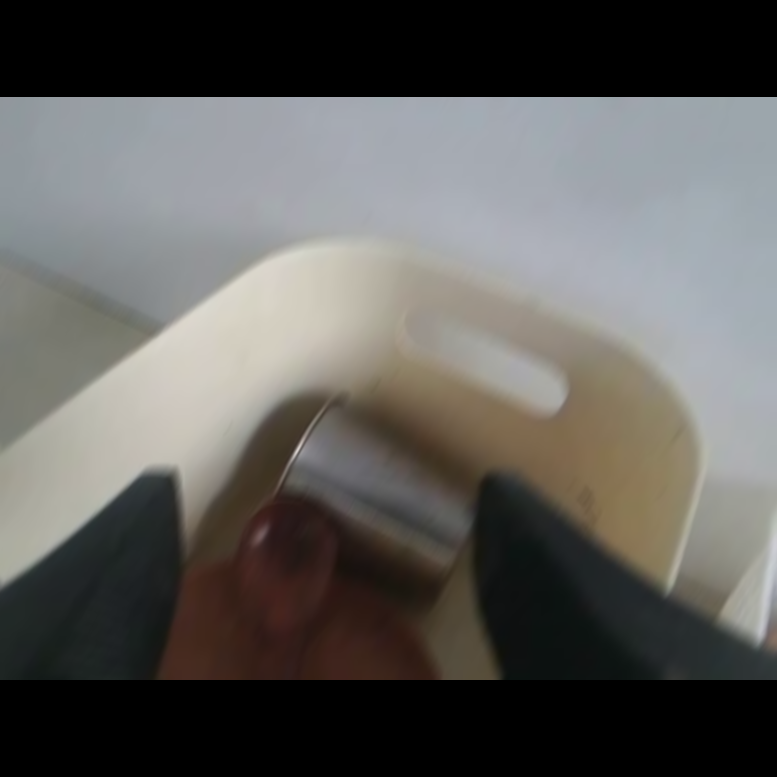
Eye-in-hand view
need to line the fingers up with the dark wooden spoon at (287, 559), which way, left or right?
left
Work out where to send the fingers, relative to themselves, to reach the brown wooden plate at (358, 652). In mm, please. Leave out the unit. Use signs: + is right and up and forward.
13, -146, 115
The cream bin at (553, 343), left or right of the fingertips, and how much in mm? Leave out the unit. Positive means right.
89
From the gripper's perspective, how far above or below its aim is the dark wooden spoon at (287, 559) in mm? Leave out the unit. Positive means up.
-117
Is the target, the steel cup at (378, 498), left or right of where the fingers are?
right
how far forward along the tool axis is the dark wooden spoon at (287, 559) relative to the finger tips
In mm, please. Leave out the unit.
135
